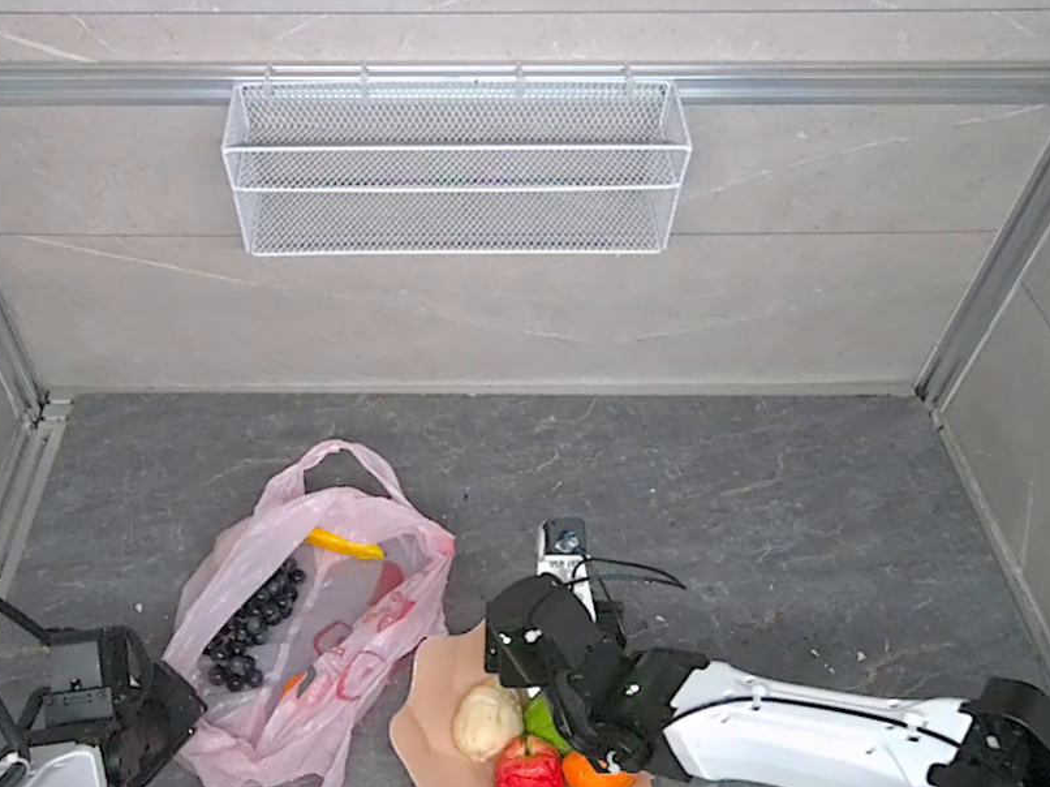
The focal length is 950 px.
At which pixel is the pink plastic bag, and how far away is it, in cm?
(310, 600), 103.6 cm
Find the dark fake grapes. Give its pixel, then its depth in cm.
(233, 654), 96.1 cm
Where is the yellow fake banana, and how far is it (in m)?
(374, 550), 1.048 m
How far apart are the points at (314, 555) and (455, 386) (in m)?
0.322
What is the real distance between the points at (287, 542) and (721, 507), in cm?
51.1
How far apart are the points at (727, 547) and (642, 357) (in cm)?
29.3
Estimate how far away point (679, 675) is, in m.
0.638
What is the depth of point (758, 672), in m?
0.982
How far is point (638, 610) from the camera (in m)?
1.030
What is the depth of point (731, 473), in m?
1.156
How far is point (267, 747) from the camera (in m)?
0.883
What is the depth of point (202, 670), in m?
0.954
